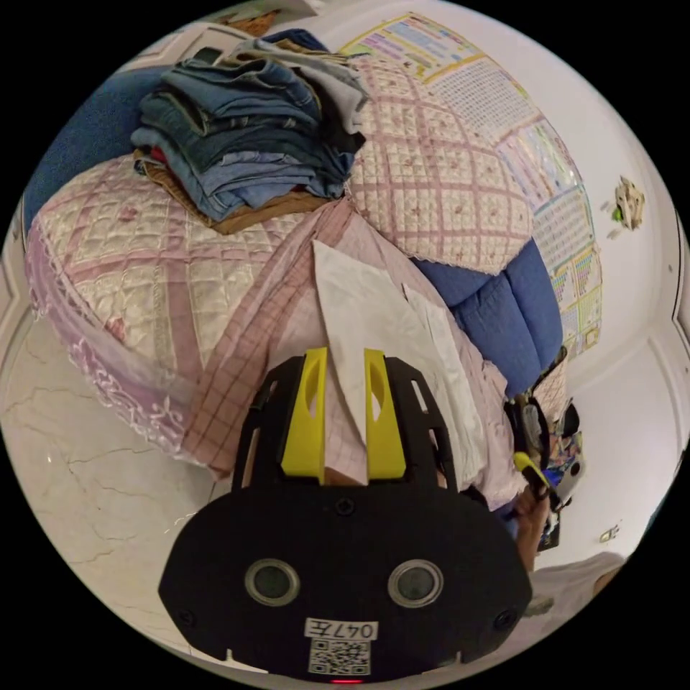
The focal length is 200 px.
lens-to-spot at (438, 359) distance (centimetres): 70
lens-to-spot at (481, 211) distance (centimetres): 75
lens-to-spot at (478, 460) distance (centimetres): 62
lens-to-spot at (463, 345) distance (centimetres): 108
